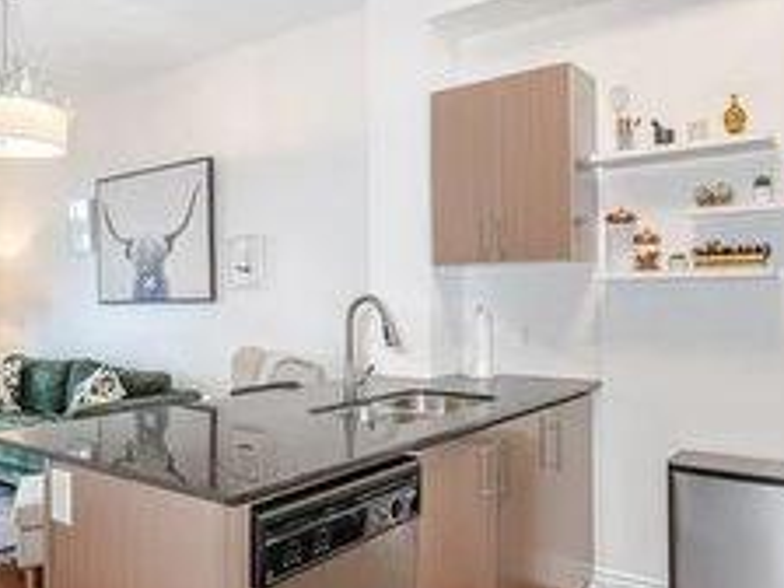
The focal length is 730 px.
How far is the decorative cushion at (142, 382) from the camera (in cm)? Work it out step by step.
Edge pixels: (121, 380), (172, 380)
Physical span ≈ 34.8 cm
Span in pixels = 172 - 121 = 51 px
Depth = focal length · physical span / span in pixels = 730 · 34.8 / 51 = 498.1 cm
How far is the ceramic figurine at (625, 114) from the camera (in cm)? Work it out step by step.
Edge pixels: (622, 84), (627, 151)
Physical span ≈ 26.8 cm
Span in pixels = √((627 - 622)² + (151 - 84)²) = 67 px
Depth = focal length · physical span / span in pixels = 730 · 26.8 / 67 = 292.0 cm
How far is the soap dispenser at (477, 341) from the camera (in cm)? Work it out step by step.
Edge pixels: (479, 303), (479, 379)
Physical span ≈ 33.4 cm
Span in pixels = 379 - 303 = 76 px
Depth = focal length · physical span / span in pixels = 730 · 33.4 / 76 = 320.8 cm
